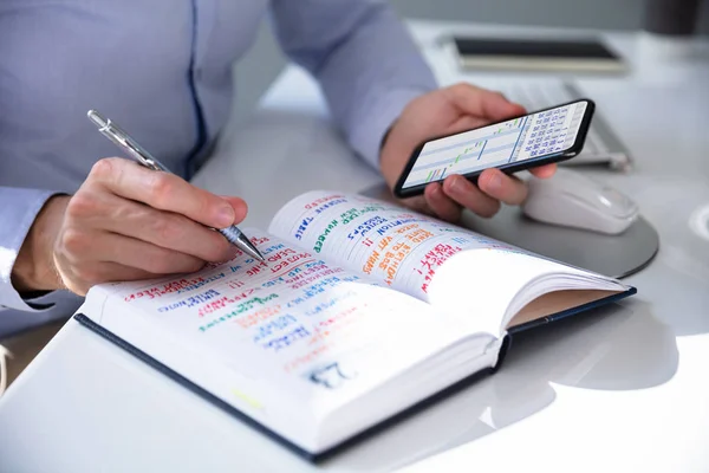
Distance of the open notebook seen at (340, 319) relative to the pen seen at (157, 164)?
approx 149 millimeters
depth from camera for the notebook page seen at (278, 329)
It's roughly 686 millimeters from the lens.
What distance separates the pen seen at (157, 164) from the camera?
Somewhere near 759 millimeters.
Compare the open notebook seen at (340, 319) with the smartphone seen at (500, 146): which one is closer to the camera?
The closer one is the open notebook.
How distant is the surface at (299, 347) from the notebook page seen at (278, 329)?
20 millimeters
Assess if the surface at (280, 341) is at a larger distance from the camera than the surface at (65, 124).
no
